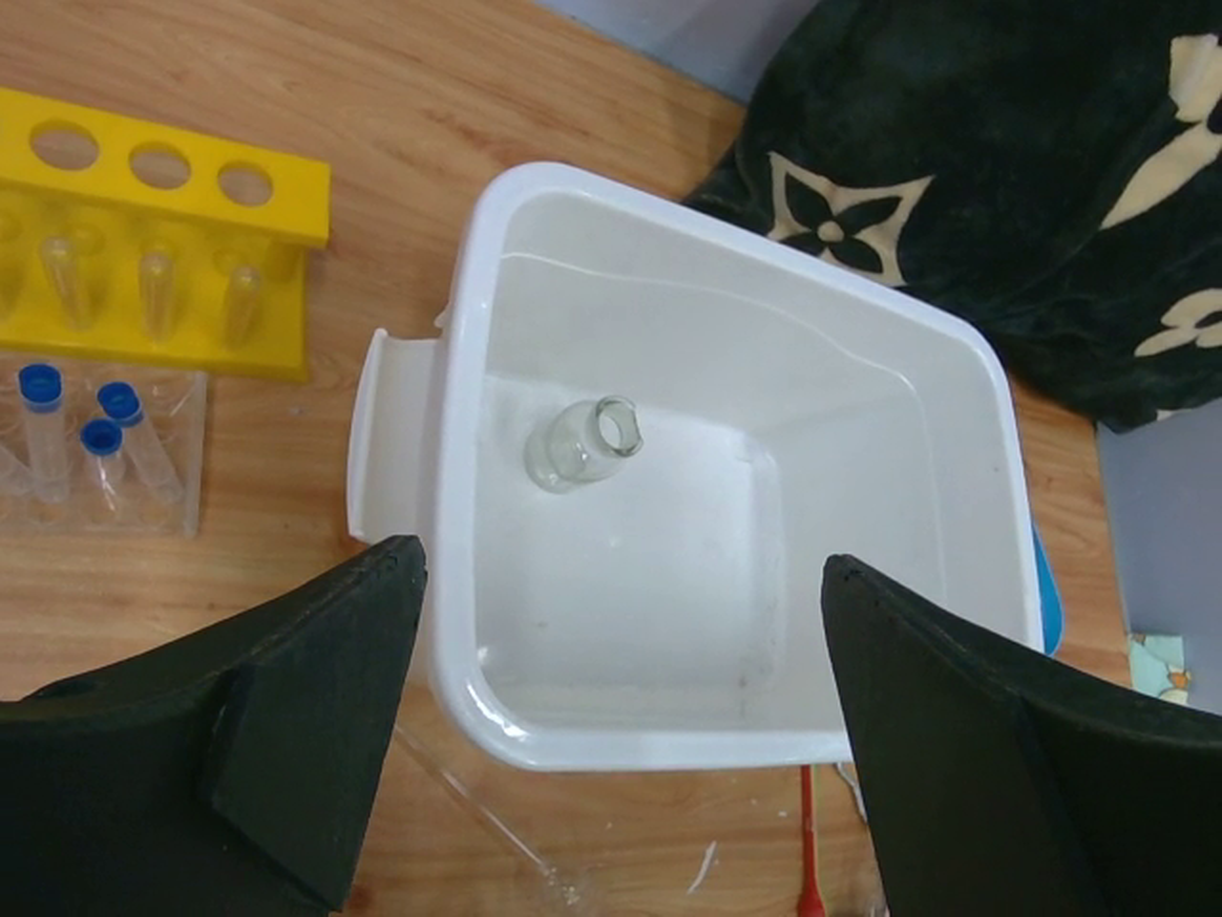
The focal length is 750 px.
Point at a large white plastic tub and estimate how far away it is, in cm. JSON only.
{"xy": [625, 621], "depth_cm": 47.1}
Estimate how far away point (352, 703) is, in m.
0.113
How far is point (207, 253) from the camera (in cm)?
37.9
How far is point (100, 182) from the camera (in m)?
0.291
